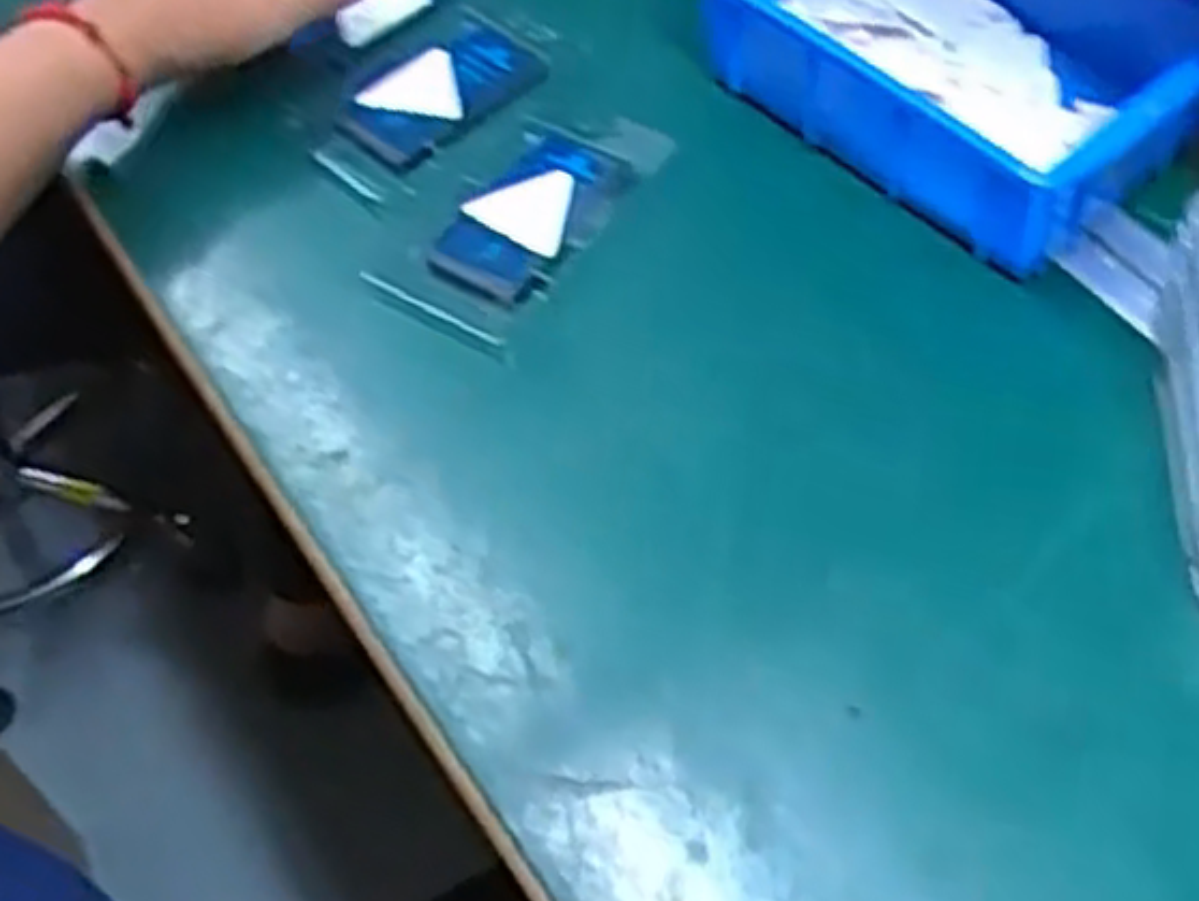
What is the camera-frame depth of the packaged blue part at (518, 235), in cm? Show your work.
Edge pixels: (619, 118), (438, 327)
Real span across the line of sight: about 11.8 cm
Span in the image = sqrt((619 - 438)^2 + (327 - 118)^2) = 276 px
Focal length: about 1480 px
Depth = focal length * real span / span in the image = 1480 * 11.8 / 276 = 63.3 cm
